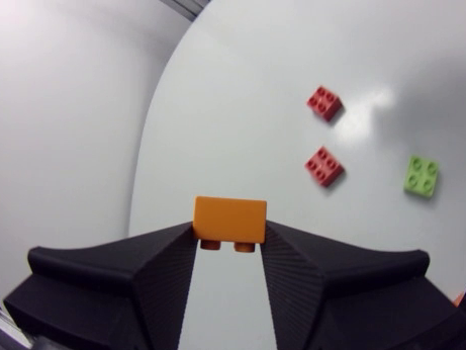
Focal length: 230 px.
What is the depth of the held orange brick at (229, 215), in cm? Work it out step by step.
Real size ≈ 1.9 cm
Edges: (227, 241), (231, 199)
Apparent size = √((231 − 227)² + (241 − 199)²) = 42 px
Distance from the camera = focal length × real size / apparent size = 230 × 1.9 / 42 = 10.4 cm
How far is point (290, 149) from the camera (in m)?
0.29
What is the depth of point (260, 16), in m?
0.42
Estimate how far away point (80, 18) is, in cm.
57.5
